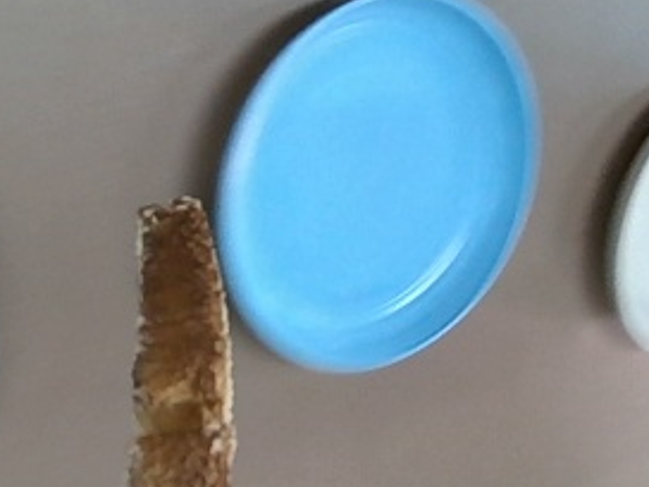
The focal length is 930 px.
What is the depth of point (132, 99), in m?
0.415
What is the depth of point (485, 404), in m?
0.609
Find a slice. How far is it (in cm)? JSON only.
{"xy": [182, 454], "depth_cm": 12.7}
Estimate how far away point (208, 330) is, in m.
0.135
